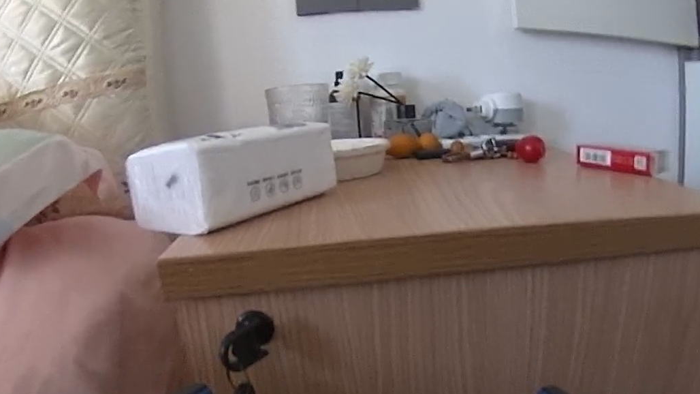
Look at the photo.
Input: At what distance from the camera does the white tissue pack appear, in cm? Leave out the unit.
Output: 28.6
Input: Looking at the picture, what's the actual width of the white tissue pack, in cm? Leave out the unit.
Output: 5.9
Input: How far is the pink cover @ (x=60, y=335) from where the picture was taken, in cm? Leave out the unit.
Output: 28.4
